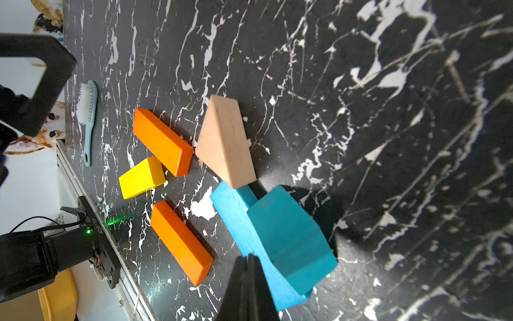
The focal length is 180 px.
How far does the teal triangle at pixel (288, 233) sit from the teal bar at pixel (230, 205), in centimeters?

Approximately 5.2 centimeters

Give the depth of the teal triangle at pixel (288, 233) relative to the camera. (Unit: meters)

Approximately 0.093 meters

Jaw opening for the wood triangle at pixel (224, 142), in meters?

Approximately 0.037 meters

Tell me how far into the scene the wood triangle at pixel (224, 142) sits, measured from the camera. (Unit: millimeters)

Approximately 113 millimeters

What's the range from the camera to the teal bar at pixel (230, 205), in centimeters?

Approximately 13.2 centimeters

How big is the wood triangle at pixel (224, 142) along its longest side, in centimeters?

Approximately 5.3 centimeters

